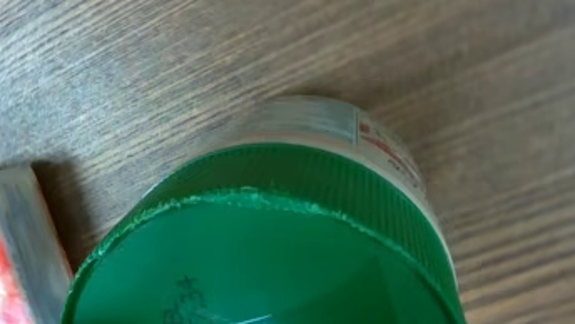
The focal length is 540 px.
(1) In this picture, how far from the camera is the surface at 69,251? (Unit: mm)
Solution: 176 millimetres
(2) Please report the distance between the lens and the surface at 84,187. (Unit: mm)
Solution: 170 millimetres
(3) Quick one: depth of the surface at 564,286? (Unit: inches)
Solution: 6.3 inches
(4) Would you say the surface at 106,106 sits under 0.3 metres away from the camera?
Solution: Yep
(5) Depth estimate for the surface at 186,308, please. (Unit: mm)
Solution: 82 millimetres
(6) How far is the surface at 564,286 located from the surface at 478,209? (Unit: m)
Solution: 0.034 metres
